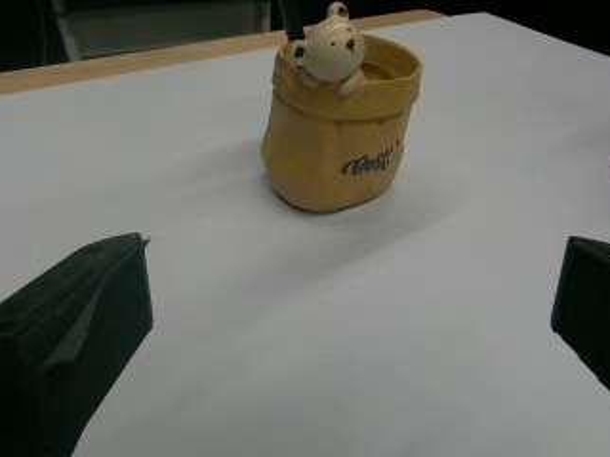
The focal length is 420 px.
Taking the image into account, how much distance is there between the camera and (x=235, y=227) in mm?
227

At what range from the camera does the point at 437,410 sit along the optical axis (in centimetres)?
15.9

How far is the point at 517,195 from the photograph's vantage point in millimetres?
267

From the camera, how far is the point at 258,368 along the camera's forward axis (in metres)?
0.17

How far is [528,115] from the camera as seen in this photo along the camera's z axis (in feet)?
1.16

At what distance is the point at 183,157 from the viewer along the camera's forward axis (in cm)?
27.5

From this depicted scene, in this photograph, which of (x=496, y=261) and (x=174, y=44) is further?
(x=174, y=44)

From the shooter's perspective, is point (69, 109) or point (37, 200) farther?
point (69, 109)

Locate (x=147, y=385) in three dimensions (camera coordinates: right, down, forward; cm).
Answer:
(-6.0, 6.0, 15.9)

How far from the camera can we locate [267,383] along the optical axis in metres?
0.16

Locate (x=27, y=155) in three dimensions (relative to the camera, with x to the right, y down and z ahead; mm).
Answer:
(-176, -46, 263)

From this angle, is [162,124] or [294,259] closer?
[294,259]

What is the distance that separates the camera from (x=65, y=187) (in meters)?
0.24

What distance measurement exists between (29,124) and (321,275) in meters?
0.24

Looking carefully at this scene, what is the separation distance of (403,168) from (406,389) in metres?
0.16

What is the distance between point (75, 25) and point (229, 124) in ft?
4.75
